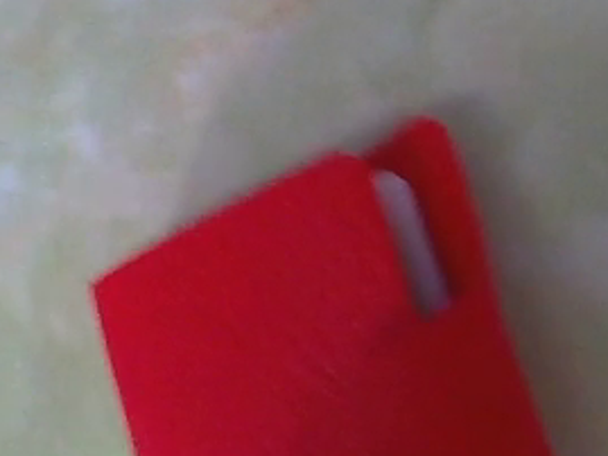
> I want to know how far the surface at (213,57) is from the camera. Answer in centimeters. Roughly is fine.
From the lens, the surface at (213,57) is about 18 centimeters away.
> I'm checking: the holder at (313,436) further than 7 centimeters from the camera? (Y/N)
Y
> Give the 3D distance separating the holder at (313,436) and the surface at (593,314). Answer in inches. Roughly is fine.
The 3D distance between the holder at (313,436) and the surface at (593,314) comes to 2 inches.
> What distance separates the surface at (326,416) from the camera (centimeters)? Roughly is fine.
The range from the camera to the surface at (326,416) is 14 centimeters.
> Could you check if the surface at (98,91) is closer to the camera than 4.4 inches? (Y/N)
N
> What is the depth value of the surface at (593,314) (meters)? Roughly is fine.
The surface at (593,314) lies at roughly 0.13 meters from the camera.
